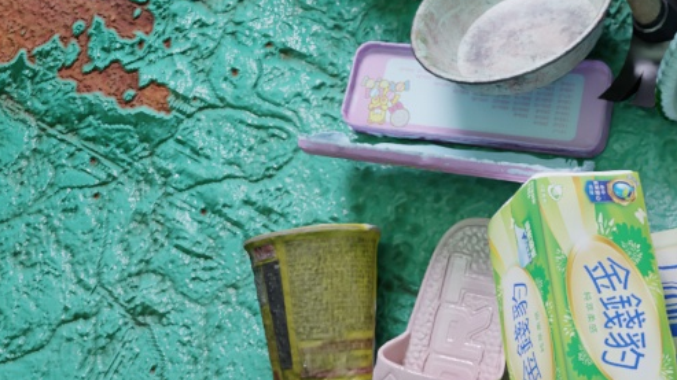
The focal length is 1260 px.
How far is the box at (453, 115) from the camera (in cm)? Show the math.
Edge pixels: (299, 138), (595, 164)
Real size ≈ 21.9 cm
Apparent size = sqrt((595 - 299)^2 + (164 - 138)^2) = 297 px
Depth = focal length * real size / apparent size = 1260 * 21.9 / 297 = 92.9 cm
